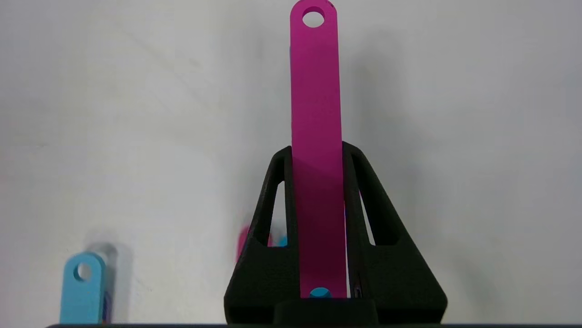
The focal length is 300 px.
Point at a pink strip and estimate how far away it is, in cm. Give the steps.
Pixel: (317, 119)
Edge pixels: (292, 150), (342, 148)
Span in pixels = sqrt((342 - 292)**2 + (150 - 148)**2) = 50 px
Real span ~ 2.1 cm
Distance = focal length * real span / span in pixels = 300 * 2.1 / 50 = 12.6 cm
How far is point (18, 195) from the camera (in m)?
0.172
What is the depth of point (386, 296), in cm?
7.2
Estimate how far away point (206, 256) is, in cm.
16.8
